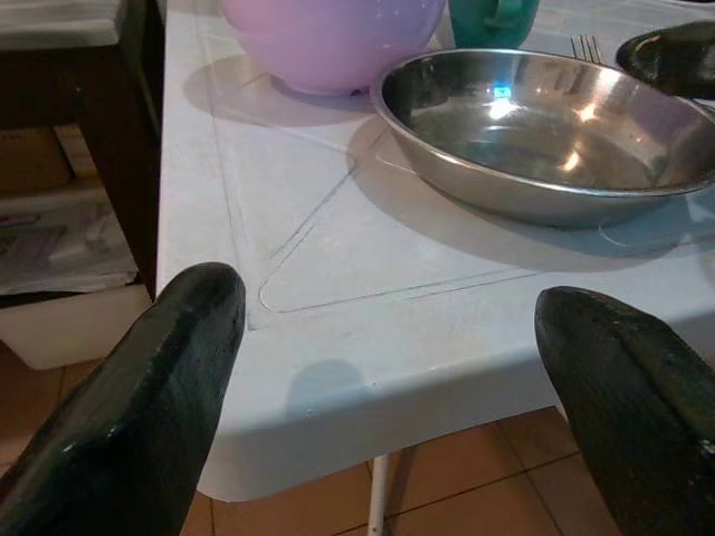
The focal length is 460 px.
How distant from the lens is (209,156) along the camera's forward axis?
0.230 metres

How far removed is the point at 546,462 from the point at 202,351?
97.2 cm

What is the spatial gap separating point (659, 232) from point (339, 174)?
147 millimetres

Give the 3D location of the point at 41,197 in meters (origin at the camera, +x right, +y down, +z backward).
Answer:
(-0.663, -0.143, -0.930)

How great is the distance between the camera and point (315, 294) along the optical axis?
16.2 cm

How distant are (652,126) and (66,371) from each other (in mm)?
1146

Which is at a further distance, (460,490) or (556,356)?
(460,490)

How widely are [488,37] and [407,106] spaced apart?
13.2 centimetres

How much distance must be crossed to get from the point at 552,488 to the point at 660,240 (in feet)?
2.695

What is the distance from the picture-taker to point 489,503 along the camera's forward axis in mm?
831

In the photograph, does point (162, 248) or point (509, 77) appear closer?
point (162, 248)

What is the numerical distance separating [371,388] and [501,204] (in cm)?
9.8

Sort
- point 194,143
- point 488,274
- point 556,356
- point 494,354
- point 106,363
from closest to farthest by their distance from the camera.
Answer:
point 106,363 < point 556,356 < point 494,354 < point 488,274 < point 194,143

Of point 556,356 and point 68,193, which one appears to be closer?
point 556,356

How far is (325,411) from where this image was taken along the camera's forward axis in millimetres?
131

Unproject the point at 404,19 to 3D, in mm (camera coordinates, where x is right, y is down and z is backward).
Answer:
(23, -134, -245)

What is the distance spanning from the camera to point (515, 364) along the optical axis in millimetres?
147

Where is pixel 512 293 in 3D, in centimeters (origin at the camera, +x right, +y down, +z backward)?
(5.5, 1.0, -16.6)

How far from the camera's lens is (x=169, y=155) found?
0.230 meters

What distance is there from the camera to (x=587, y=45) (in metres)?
0.327

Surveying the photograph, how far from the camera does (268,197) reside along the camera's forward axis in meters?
0.206

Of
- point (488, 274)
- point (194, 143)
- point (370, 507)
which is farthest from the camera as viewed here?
point (370, 507)

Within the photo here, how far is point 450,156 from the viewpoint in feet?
0.591
